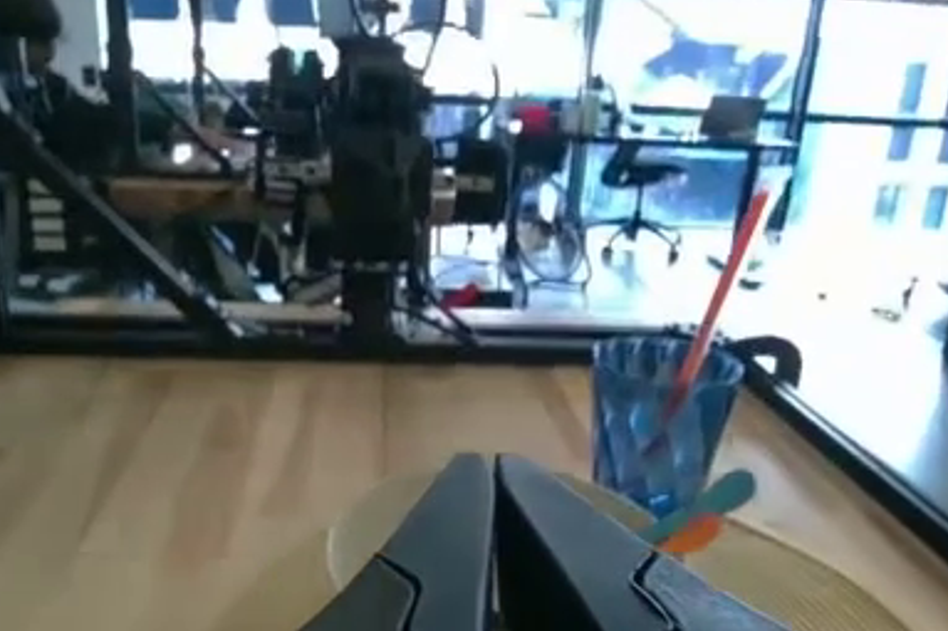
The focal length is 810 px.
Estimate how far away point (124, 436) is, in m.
0.615
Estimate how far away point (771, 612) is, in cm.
44.6
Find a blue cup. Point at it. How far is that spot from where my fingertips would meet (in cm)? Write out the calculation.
Where the fingertips would meet: pixel (508, 497), depth ≈ 10.9 cm
Blue cup: pixel (659, 476), depth ≈ 47.8 cm
Ahead = object depth − fingertip depth = 47.8 − 10.9 = 36.9 cm
Right of the fingertips ≈ 12.5 cm
Down from the fingertips ≈ 5.0 cm
Straight-line distance = √(ahead² + right² + down²) = √(36.9² + 12.5² + 5.0²) = 39.3 cm
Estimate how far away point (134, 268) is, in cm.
74.5
